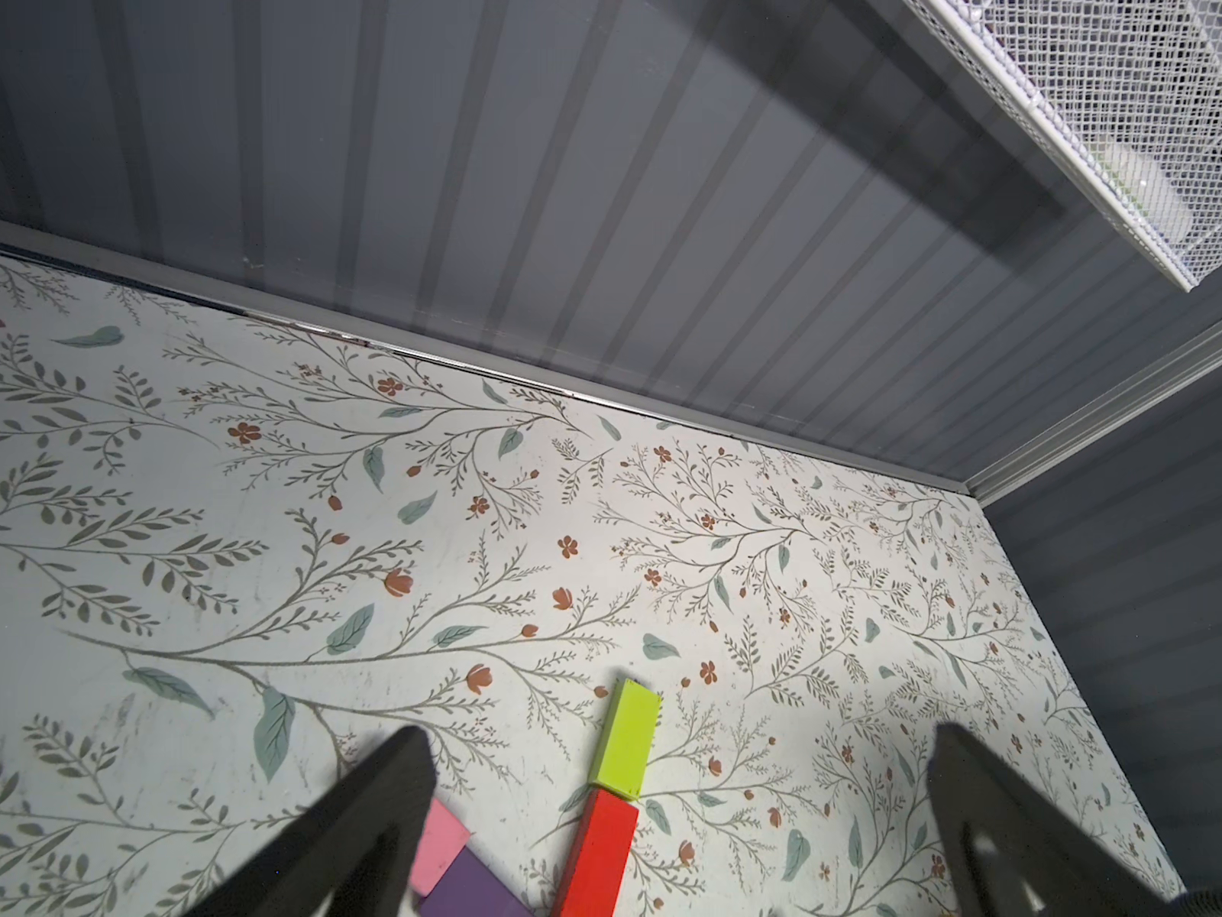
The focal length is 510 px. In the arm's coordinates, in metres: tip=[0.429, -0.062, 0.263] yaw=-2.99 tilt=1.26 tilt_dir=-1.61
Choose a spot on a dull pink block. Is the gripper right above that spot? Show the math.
Dull pink block: at (445, 835)
Spot straight below the gripper: (422, 880)
Gap right in the picture: about 0.003 m
Gap up in the picture: about 0.016 m
Picture right, in the arm's axes = (cos(yaw), sin(yaw)) = (cos(-2.99), sin(-2.99)) = (-0.989, -0.151)
Picture up, in the arm's axes = (-sin(yaw), cos(yaw)) = (0.151, -0.989)
Move = gap right * picture right + gap up * picture up = 0.003 * (-0.989, -0.151) + 0.016 * (0.151, -0.989) = (-0.001, -0.016) m
New position = tip + move = (0.429, -0.062) + (-0.001, -0.016) = (0.428, -0.078) m
Length of the move = sqrt((-0.001)^2 + (-0.016)^2) = 0.016 m
Lined up (within 0.02 m)? 0.016 < 0.02, so yes
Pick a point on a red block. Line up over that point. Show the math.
Red block: at (609, 819)
Spot straight below the gripper: (422, 880)
Gap right in the picture: about 0.090 m
Gap up in the picture: about 0.029 m
Picture right, in the arm's axes = (cos(yaw), sin(yaw)) = (cos(-2.99), sin(-2.99)) = (-0.989, -0.151)
Picture up, in the arm's axes = (-sin(yaw), cos(yaw)) = (0.151, -0.989)
Move = gap right * picture right + gap up * picture up = 0.090 * (-0.989, -0.151) + 0.029 * (0.151, -0.989) = (-0.085, -0.042) m
New position = tip + move = (0.429, -0.062) + (-0.085, -0.042) = (0.344, -0.104) m
Length of the move = sqrt((-0.085)^2 + (-0.042)^2) = 0.095 m
Lined up to begin with (within 0.02 m)? 0.095 >= 0.02, so no
